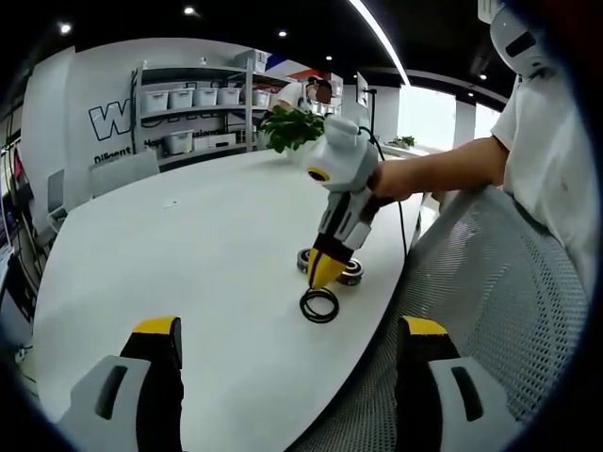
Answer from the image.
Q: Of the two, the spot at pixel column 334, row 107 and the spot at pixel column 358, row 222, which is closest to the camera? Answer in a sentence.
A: It looks like the spot at pixel column 358, row 222 is nearer.
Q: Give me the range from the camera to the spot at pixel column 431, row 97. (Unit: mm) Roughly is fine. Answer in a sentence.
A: The spot at pixel column 431, row 97 sits about 3614 mm away.
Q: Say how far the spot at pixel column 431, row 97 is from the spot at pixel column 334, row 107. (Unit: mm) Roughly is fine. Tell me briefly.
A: approx 2849 mm
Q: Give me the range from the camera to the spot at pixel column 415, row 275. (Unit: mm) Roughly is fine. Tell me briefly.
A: Somewhere near 270 mm.
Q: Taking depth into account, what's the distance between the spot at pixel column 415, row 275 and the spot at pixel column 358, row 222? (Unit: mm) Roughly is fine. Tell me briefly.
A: Just about 158 mm.
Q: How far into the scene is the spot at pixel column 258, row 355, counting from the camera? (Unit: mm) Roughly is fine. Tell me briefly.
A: 173 mm.
